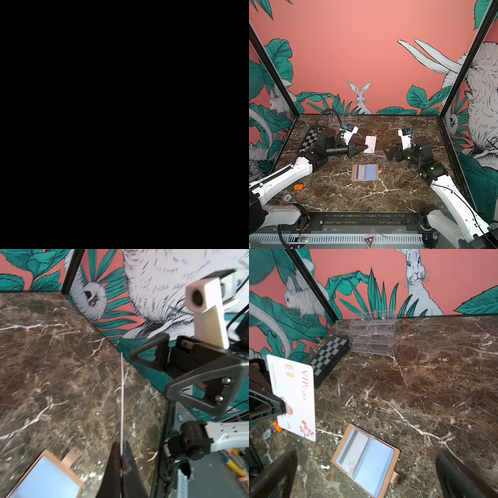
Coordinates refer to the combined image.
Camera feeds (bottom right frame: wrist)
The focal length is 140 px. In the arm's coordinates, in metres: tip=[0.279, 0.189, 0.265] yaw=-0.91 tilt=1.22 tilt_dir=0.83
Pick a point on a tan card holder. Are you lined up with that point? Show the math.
Tan card holder: pixel (390, 471)
Spot straight below the gripper: (419, 489)
Gap right in the picture ≈ -0.051 m
Gap up in the picture ≈ 0.032 m
Picture right, in the arm's axes = (cos(yaw), sin(yaw)) = (cos(-0.91), sin(-0.91)) = (0.614, -0.790)
Picture up, in the arm's axes = (-sin(yaw), cos(yaw)) = (0.790, 0.614)
Move = gap right · picture right + gap up · picture up = -0.051 · (0.614, -0.790) + 0.032 · (0.790, 0.614) = (-0.006, 0.060) m
Goal = tip + move = (0.279, 0.189) + (-0.006, 0.060) = (0.273, 0.249) m
Length of the move = √((-0.006)² + 0.060²) = 0.060 m
Lined up (within 0.02 m)? 0.060 ≥ 0.02, so no
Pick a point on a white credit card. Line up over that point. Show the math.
White credit card: pixel (295, 391)
Spot straight below the gripper: (419, 489)
Gap right in the picture ≈ -0.069 m
Gap up in the picture ≈ 0.060 m
Picture right, in the arm's axes = (cos(yaw), sin(yaw)) = (cos(-0.91), sin(-0.91)) = (0.614, -0.790)
Picture up, in the arm's axes = (-sin(yaw), cos(yaw)) = (0.790, 0.614)
Move = gap right · picture right + gap up · picture up = -0.069 · (0.614, -0.790) + 0.060 · (0.790, 0.614) = (0.005, 0.091) m
Goal = tip + move = (0.279, 0.189) + (0.005, 0.091) = (0.284, 0.280) m
Length of the move = √(0.005² + 0.091²) = 0.091 m
Lined up before the move (within 0.02 m)? 0.091 ≥ 0.02, so no
